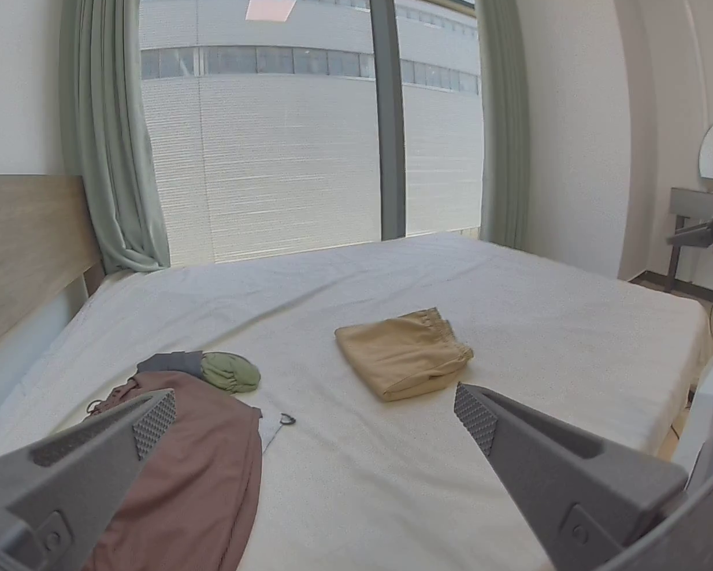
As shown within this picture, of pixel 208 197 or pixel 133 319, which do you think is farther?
pixel 208 197

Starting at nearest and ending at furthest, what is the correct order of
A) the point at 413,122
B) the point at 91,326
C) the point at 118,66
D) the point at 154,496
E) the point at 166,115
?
the point at 154,496 → the point at 91,326 → the point at 118,66 → the point at 166,115 → the point at 413,122

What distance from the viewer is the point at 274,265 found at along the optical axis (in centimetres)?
131.5

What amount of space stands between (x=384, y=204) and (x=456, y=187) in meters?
0.57

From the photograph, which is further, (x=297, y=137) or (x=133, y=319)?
(x=297, y=137)

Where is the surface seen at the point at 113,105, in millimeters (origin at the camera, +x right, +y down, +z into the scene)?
(-994, -729, 840)

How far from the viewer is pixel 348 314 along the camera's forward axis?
0.86m

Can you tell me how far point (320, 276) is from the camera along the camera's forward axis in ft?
3.82

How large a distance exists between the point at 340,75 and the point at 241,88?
58.1cm

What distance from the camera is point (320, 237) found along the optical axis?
5.566 ft

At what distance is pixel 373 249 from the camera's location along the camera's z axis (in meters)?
1.55

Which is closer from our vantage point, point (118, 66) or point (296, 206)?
point (118, 66)

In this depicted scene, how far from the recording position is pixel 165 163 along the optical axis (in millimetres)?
1165

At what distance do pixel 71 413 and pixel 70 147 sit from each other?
1.12 m

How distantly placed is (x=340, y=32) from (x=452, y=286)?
1.55 metres

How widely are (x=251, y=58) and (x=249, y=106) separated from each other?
270 millimetres

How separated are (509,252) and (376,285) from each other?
2.688 feet

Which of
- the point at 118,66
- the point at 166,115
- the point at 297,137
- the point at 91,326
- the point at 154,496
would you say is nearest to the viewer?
the point at 154,496

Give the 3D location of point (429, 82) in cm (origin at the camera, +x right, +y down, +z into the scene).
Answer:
(51.2, -128.4, 166.3)

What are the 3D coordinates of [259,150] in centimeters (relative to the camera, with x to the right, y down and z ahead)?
(-48.8, -69.1, 138.0)

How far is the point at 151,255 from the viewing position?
3.888 ft

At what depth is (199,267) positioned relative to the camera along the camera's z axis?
124.9cm

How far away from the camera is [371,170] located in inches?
68.57
